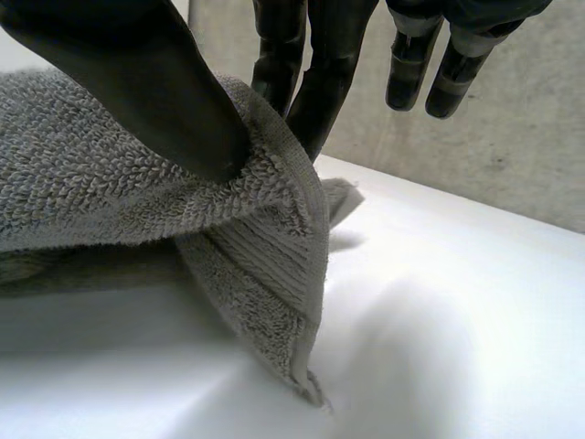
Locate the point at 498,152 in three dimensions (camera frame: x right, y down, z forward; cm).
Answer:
(35.0, -10.7, 59.8)

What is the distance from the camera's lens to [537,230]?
21.26 inches

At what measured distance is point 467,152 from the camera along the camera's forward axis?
624 millimetres

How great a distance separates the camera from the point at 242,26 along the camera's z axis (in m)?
0.837

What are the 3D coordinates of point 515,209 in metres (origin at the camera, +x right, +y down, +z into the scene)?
(0.379, -0.011, 0.601)

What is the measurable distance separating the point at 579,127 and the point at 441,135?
0.196 metres

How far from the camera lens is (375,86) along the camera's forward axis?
0.692 meters

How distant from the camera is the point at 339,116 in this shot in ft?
2.449

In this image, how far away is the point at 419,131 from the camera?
26.11 inches

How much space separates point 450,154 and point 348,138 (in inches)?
7.94

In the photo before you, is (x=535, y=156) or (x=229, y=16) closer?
(x=535, y=156)

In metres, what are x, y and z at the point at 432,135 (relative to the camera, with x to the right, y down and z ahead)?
(0.260, -0.146, 0.651)

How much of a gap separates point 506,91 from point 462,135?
0.093m

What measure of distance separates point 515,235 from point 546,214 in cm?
13.3

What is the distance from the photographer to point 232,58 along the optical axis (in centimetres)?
87.4

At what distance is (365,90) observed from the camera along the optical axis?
0.704 meters

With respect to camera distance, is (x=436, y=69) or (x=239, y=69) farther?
(x=239, y=69)

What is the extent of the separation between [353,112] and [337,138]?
64 millimetres

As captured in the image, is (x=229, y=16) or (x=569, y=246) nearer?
(x=569, y=246)

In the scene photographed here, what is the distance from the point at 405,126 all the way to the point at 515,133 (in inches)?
7.14

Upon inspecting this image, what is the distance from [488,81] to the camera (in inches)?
22.98
